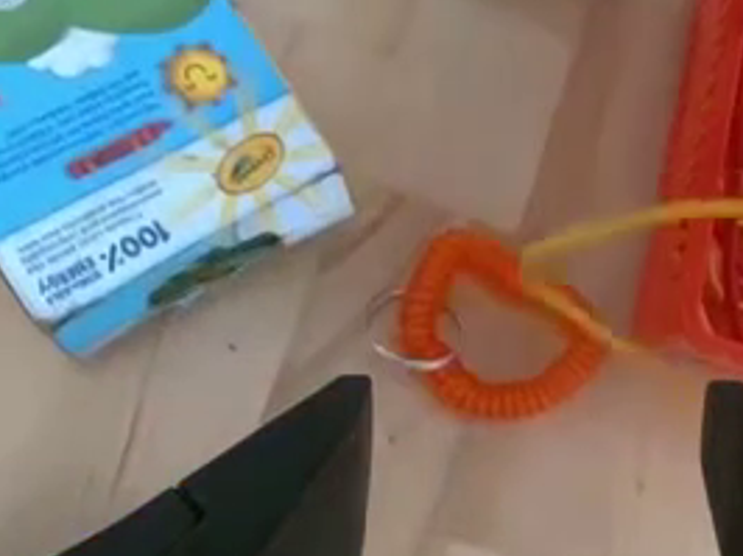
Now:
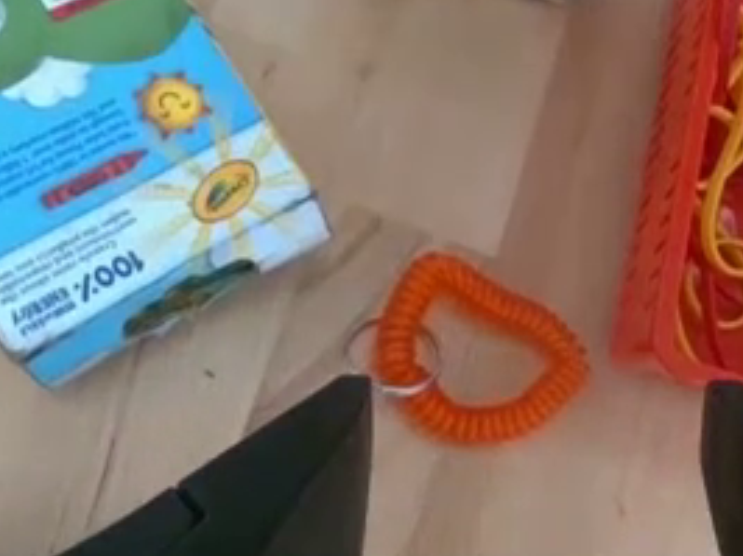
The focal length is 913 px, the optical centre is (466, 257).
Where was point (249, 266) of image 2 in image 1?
[274, 240]
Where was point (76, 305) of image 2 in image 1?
[103, 275]
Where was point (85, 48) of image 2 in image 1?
[111, 19]
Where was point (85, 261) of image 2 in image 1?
[111, 231]
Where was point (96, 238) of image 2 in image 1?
[122, 209]
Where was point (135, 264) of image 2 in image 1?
[161, 234]
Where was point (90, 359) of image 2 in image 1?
[116, 329]
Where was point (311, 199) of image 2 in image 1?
[335, 173]
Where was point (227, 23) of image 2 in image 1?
out of view
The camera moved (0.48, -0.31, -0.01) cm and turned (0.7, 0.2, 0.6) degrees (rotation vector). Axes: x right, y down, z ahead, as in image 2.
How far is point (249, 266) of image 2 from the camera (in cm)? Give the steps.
Match in image 1: (274, 240)
Lens distortion: small
With the camera's turn undone = (274, 240) rotated by (-0.7, -0.2, -0.6) degrees = (271, 253)
Disparity in x = 271 - 249 = 22 px
Pixels from centre = 271 - 466 = -195 px
Depth = (focal length * move right - pixels from centre * move ahead) / disparity = (913 * 0.48 - (-195) * (-0.01)) / 22 = (438.24 - 1.95) / 22 = 436.29 / 22 = 19.8 cm
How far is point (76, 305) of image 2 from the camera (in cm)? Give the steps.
Match in image 1: (103, 275)
Lens distortion: small
With the camera's turn undone = (103, 275) rotated by (-0.7, -0.2, -0.6) degrees = (99, 290)
Disparity in x = 99 - 76 = 23 px
Pixels from centre = 99 - 466 = -367 px
Depth = (focal length * move right - pixels from centre * move ahead) / disparity = (913 * 0.48 - (-367) * (-0.01)) / 23 = (438.24 - 3.67) / 23 = 434.57 / 23 = 18.9 cm
